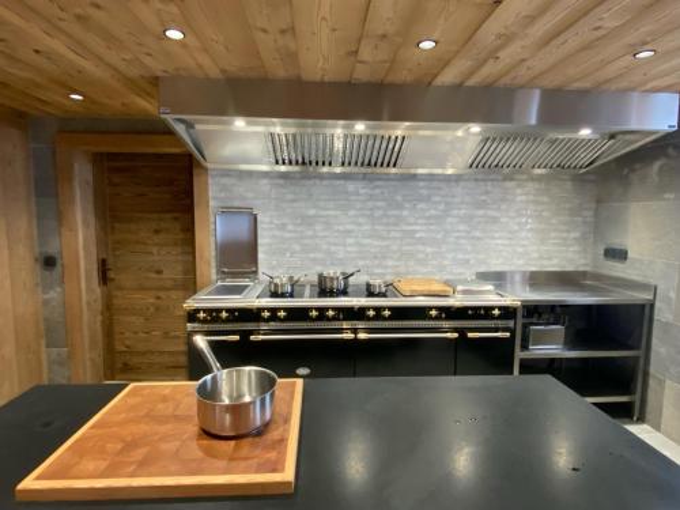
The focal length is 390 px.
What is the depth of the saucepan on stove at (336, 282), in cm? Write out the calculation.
Edges: (317, 274), (359, 271)
Actual span ≈ 31.1 cm
Span in the image = √((359 − 317)² + (274 − 271)²) = 42 px
Distance = focal length × actual span / span in the image = 390 × 31.1 / 42 = 288.8 cm
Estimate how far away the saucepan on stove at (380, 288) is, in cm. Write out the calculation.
Edges: (365, 285), (392, 285)
Actual span ≈ 19.4 cm
Span in the image = 392 − 365 = 27 px
Distance = focal length × actual span / span in the image = 390 × 19.4 / 27 = 280.2 cm
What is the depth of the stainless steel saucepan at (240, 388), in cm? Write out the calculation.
Edges: (204, 337), (204, 432)
Actual span ≈ 26.4 cm
Span in the image = 432 − 337 = 95 px
Distance = focal length × actual span / span in the image = 390 × 26.4 / 95 = 108.4 cm
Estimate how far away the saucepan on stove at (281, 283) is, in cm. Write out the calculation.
Edges: (262, 273), (305, 276)
Actual span ≈ 30.7 cm
Span in the image = √((305 − 262)² + (276 − 273)²) = 43 px
Distance = focal length × actual span / span in the image = 390 × 30.7 / 43 = 278.4 cm
